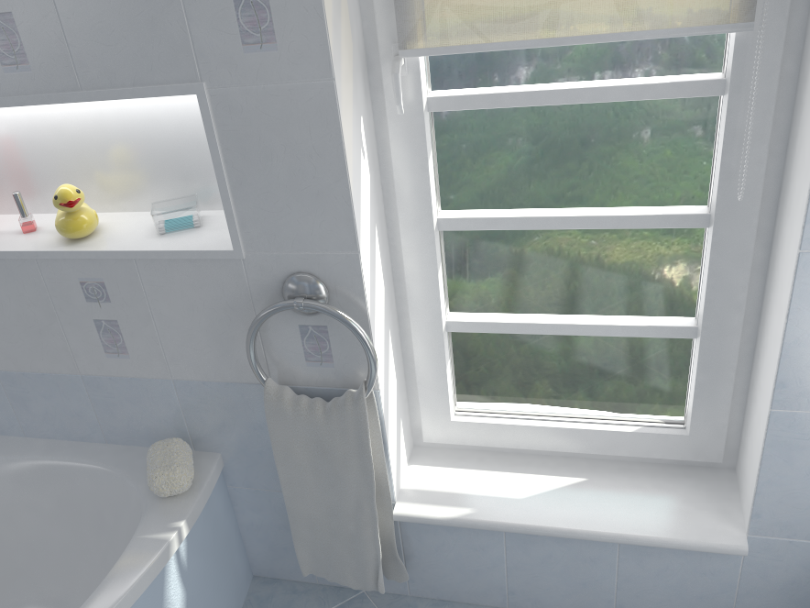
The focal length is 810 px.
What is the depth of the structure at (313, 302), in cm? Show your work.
Opposite edges: (246, 349), (374, 349)
True size ≈ 27.1 cm
Size in the image = 374 − 246 = 128 px
Distance = focal length × true size ÷ size in the image = 810 × 27.1 ÷ 128 = 171.5 cm
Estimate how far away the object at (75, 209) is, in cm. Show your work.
Opposite edges: (70, 184), (70, 238)
True size ≈ 12.2 cm
Size in the image = 238 − 184 = 54 px
Distance = focal length × true size ÷ size in the image = 810 × 12.2 ÷ 54 = 183.0 cm
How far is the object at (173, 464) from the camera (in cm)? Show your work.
Opposite edges: (170, 437), (170, 496)
True size ≈ 14.1 cm
Size in the image = 496 − 437 = 59 px
Distance = focal length × true size ÷ size in the image = 810 × 14.1 ÷ 59 = 193.6 cm
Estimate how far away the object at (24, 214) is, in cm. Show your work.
Opposite edges: (18, 191), (29, 233)
True size ≈ 9.9 cm
Size in the image = √((29 − 18)² + (233 − 191)²) = 43 px
Distance = focal length × true size ÷ size in the image = 810 × 9.9 ÷ 43 = 186.5 cm
